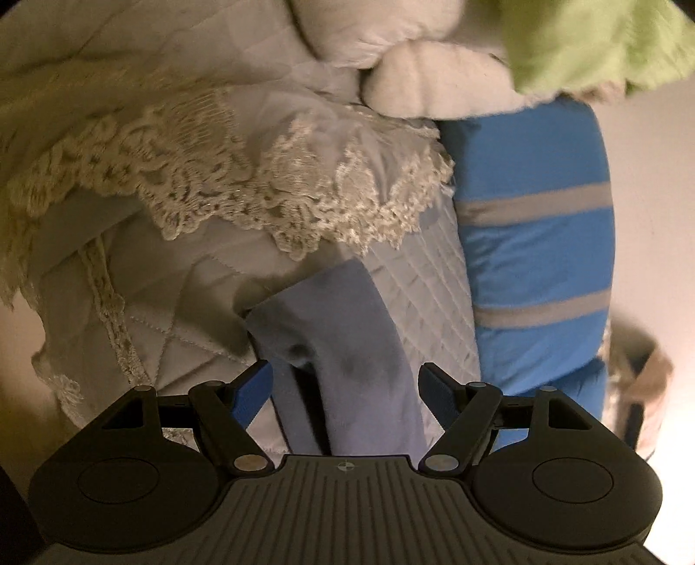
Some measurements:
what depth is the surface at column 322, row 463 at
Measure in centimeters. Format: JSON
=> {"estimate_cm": 6.1}
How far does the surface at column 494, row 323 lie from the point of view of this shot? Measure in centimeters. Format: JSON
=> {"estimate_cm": 56.7}
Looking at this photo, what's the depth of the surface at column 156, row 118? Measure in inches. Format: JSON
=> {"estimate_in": 4.7}
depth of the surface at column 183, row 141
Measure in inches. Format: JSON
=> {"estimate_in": 5.2}
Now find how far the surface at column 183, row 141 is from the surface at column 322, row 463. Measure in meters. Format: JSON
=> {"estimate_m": 0.151}
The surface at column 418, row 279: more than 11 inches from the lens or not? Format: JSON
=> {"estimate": true}
